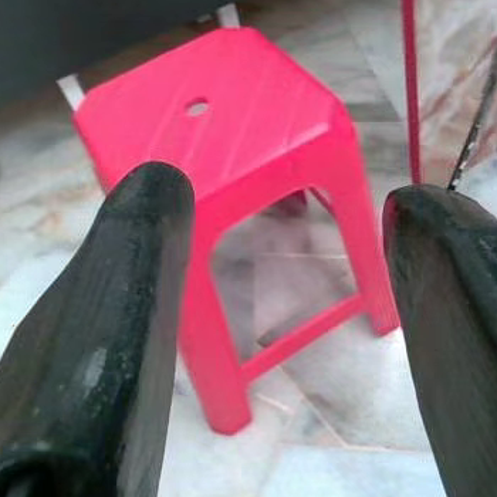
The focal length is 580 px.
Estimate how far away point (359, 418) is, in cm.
82.9
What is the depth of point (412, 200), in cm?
9.5
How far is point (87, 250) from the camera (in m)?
0.071
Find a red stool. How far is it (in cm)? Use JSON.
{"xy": [213, 111], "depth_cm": 66.3}
